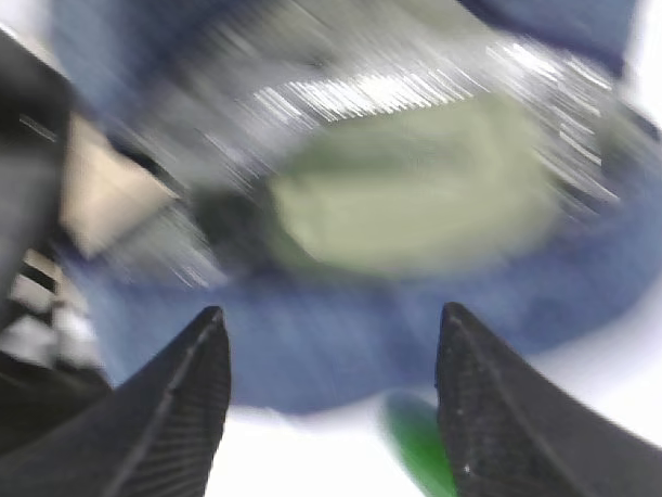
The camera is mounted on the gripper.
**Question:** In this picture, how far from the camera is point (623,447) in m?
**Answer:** 0.069

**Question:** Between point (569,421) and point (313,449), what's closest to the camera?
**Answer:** point (569,421)

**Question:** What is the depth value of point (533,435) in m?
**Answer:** 0.071

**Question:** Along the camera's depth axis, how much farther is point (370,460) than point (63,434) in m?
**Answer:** 0.257

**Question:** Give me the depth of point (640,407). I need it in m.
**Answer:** 0.258

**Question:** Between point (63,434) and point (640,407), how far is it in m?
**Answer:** 0.265

